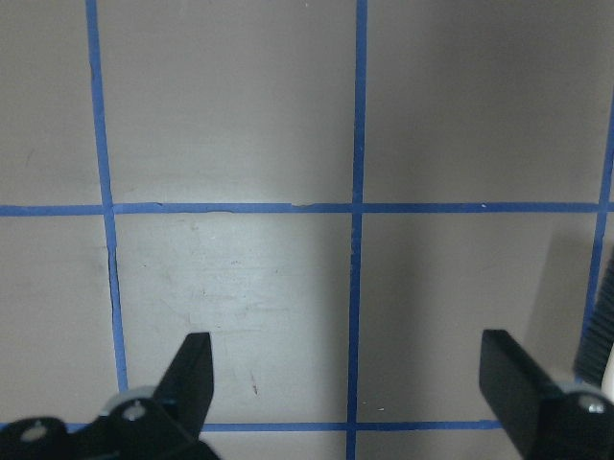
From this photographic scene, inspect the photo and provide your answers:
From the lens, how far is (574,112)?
417mm

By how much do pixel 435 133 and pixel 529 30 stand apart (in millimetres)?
122

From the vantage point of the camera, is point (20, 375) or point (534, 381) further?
point (20, 375)

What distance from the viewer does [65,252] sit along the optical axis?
0.436 meters

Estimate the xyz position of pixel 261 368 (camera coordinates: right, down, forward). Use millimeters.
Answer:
(-55, 144, 463)

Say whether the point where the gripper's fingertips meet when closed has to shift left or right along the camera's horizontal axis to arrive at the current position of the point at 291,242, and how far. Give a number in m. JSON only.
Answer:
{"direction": "left", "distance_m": 0.034}

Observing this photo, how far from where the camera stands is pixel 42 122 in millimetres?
411

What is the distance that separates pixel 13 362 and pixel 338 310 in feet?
1.105

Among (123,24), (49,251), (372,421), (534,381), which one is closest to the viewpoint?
(534,381)

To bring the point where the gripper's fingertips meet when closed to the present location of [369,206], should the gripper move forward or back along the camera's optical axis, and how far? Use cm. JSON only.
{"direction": "forward", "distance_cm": 27.2}

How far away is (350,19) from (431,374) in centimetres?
35.6

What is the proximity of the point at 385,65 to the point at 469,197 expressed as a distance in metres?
0.148

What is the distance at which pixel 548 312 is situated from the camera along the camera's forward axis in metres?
0.456

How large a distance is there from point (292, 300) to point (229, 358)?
0.090 m

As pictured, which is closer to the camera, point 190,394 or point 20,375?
point 190,394

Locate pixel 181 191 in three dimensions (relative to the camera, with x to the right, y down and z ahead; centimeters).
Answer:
(-12.6, -3.6, 42.6)

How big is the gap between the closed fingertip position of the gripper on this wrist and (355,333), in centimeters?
30.7

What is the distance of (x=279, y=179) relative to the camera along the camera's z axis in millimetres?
425

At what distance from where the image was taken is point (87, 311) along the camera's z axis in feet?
1.471

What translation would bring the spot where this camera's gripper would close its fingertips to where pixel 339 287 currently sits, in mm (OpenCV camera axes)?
(13, 20, 288)

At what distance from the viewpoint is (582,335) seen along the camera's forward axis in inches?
18.18

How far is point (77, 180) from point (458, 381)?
43.0 centimetres

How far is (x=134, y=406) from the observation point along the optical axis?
0.099 meters

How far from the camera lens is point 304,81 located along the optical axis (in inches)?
16.06

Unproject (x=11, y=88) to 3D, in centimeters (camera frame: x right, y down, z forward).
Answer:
(-27.6, -12.7, 40.5)

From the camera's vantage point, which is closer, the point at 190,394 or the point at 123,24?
the point at 190,394

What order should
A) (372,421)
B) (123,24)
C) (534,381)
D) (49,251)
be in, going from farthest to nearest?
(372,421) → (49,251) → (123,24) → (534,381)
